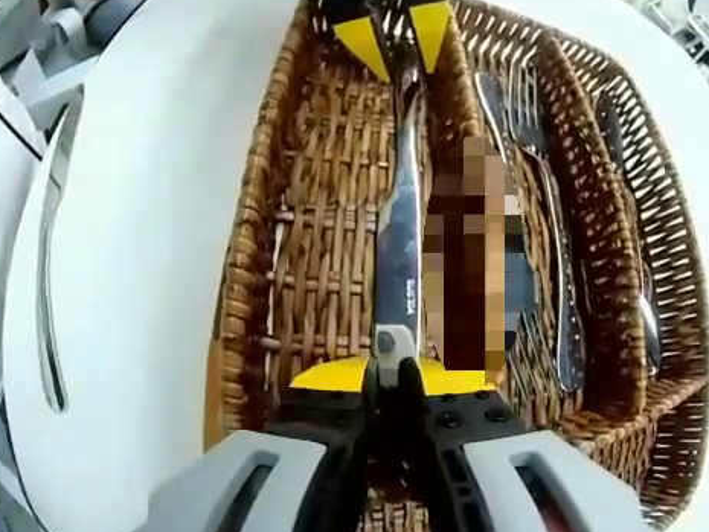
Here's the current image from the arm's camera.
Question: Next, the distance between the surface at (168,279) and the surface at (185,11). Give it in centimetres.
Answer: approximately 23.0 cm

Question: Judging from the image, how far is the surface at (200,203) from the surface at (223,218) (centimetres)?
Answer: approximately 1.6 cm

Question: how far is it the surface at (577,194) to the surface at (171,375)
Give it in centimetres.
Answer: approximately 22.9 cm

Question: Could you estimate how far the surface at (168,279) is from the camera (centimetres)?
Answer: approximately 13.6 cm

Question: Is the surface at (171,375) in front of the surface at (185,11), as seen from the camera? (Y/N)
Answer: Y

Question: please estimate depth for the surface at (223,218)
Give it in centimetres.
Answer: approximately 14.6 cm

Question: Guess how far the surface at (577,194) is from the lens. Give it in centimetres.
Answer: approximately 14.9 cm

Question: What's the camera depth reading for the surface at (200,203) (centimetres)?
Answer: approximately 14.7 cm

